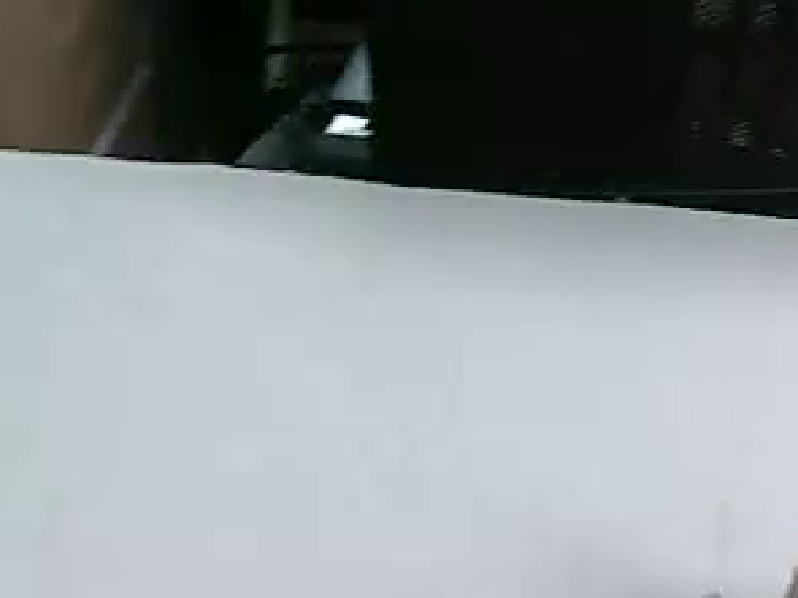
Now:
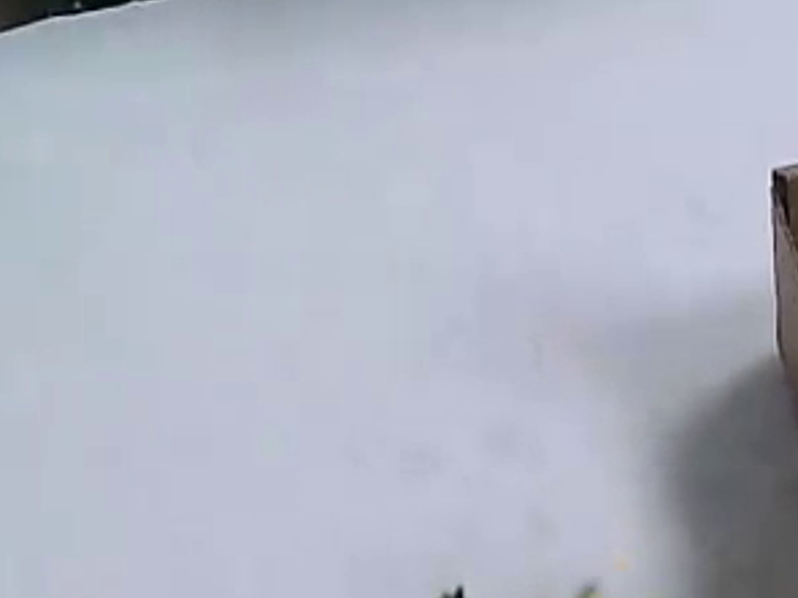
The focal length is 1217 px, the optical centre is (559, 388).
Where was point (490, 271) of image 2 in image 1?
[540, 520]
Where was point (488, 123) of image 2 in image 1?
[562, 378]
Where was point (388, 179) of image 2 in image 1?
[468, 407]
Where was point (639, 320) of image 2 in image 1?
out of view
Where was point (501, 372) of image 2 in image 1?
out of view
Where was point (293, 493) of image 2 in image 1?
out of view
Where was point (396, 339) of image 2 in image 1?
[449, 560]
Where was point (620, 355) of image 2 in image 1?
out of view
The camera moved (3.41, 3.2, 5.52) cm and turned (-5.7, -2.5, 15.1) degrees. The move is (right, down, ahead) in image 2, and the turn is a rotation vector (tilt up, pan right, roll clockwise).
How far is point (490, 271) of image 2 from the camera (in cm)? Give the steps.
In image 1: (540, 520)
Lens distortion: small
Corrected for the turn = (540, 520) rotated by (5.7, 2.5, -15.1) degrees = (612, 393)
Parallax in x = 612 - 490 = 122 px
Pixels from centre = 612 - 559 = 53 px
Depth = (focal length * move right - pixels from centre * move ahead) / parallax = (1217 * 3.41 - 53 * 5.52) / 122 = (4149.97 - 292.56) / 122 = 3857.41 / 122 = 31.6 cm
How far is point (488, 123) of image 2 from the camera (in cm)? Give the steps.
In image 1: (562, 378)
Lens distortion: small
Corrected for the turn = (562, 378) rotated by (5.7, 2.5, -15.1) degrees = (596, 250)
Parallax in y = 250 - 123 = 127 px
Pixels from centre = 250 - 388 = -138 px
Depth = (focal length * move down - pixels from centre * move ahead) / parallax = (1217 * 3.2 - (-138) * 5.52) / 127 = (3894.4 - (-761.76)) / 127 = 4656.16 / 127 = 36.7 cm
